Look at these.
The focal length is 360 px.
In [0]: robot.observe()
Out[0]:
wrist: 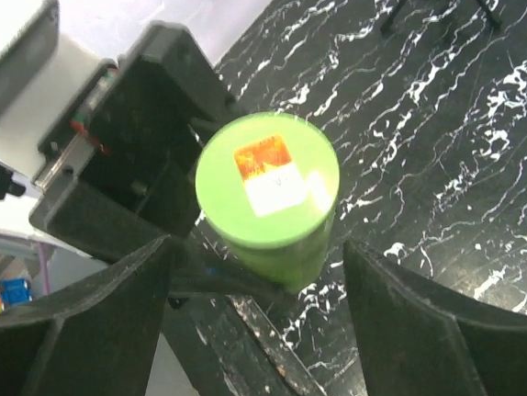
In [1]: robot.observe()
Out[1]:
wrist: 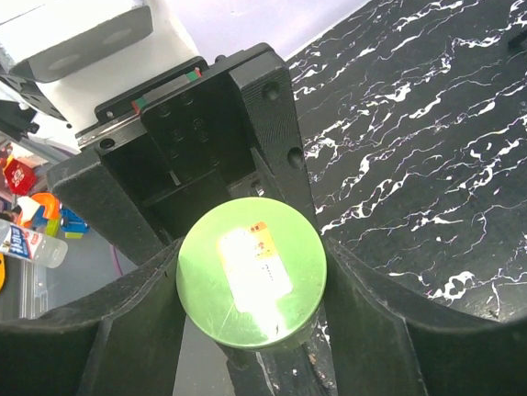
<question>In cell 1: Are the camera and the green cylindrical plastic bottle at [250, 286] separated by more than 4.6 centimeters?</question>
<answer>Yep.</answer>
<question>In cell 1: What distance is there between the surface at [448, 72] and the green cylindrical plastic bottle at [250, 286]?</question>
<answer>59.2 centimeters.</answer>
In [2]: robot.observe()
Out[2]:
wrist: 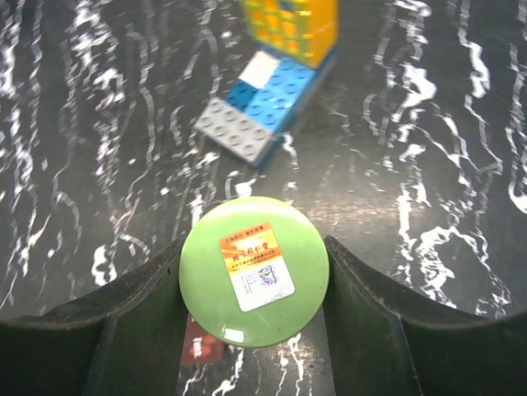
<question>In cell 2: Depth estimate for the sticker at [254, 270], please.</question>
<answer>11.5 centimeters.</answer>
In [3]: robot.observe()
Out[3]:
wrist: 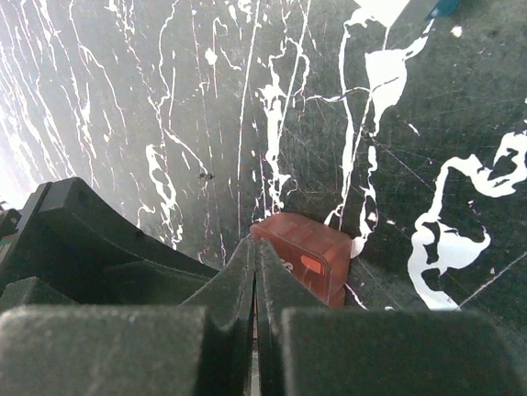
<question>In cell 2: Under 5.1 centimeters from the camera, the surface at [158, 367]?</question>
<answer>Nope.</answer>
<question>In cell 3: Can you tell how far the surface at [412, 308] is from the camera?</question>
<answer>14.3 centimeters.</answer>
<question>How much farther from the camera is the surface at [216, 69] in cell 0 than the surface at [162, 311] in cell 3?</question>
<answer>72.4 centimeters.</answer>
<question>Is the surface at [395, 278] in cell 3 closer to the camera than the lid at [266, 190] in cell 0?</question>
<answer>Nope.</answer>
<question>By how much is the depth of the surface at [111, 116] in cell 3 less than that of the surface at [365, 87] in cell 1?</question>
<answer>39.2 centimeters.</answer>
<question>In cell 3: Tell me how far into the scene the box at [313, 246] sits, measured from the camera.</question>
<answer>13.9 centimeters.</answer>
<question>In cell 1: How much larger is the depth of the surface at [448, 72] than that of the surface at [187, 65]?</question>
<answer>42.6 centimeters.</answer>
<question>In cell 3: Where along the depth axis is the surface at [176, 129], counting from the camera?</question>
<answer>19.8 centimeters.</answer>
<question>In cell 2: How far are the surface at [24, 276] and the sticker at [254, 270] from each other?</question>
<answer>35.5 centimeters.</answer>
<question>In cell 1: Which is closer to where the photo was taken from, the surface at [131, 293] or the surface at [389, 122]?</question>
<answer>The surface at [131, 293].</answer>
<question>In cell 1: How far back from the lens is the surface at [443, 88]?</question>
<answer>56.4 centimeters.</answer>
